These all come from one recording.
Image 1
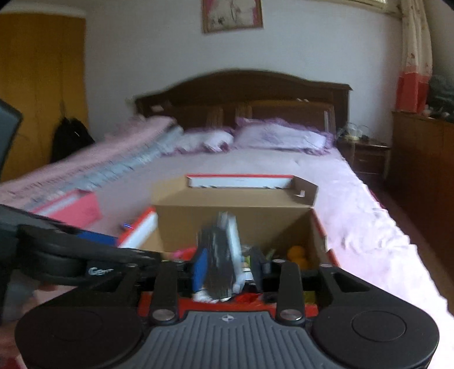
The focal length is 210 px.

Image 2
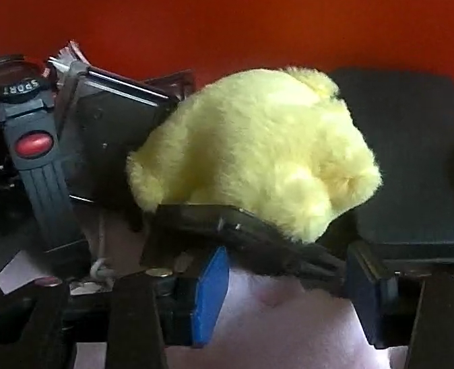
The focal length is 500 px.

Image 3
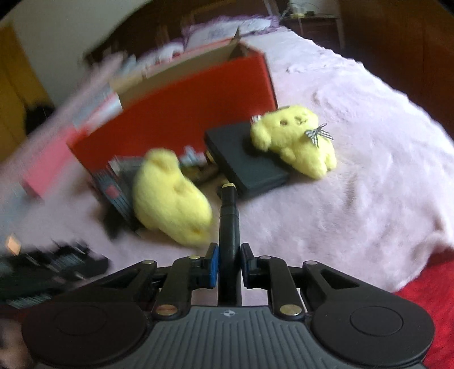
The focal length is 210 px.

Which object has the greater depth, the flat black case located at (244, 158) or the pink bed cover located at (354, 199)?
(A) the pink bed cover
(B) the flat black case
B

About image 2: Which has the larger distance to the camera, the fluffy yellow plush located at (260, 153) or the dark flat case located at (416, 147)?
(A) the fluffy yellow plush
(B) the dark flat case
B

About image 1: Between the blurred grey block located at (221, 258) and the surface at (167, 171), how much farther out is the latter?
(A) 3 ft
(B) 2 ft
A

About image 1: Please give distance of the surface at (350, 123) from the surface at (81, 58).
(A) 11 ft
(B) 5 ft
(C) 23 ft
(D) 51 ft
A

